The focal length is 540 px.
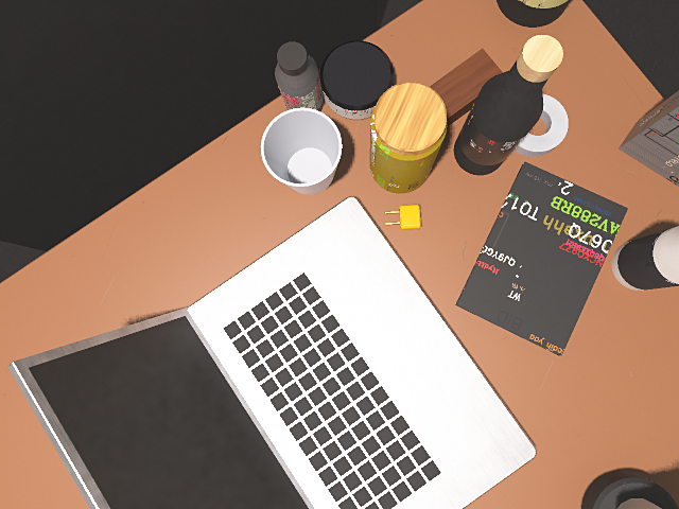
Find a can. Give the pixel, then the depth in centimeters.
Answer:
(355, 79), 62.0 centimeters

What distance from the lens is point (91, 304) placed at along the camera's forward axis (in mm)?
637

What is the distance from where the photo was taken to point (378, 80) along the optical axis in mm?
619

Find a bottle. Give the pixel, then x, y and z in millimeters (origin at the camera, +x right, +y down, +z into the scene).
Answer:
(675, 257), at (307, 2, 499)

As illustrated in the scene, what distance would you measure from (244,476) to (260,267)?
0.221 meters

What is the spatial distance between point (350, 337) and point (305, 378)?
67 mm

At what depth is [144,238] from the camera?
0.645 m

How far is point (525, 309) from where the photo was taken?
0.601 meters

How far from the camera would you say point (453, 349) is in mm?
599

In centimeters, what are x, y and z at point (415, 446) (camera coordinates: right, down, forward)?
(8.2, 20.8, 58.8)

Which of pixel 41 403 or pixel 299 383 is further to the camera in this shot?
pixel 299 383

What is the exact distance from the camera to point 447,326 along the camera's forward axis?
0.603m

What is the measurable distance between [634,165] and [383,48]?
0.325 metres

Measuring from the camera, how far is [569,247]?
0.607m

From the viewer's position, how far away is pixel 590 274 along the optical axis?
0.603 meters

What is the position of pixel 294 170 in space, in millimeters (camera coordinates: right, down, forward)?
(-53, -99, 642)

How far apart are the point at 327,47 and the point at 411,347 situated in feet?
3.090
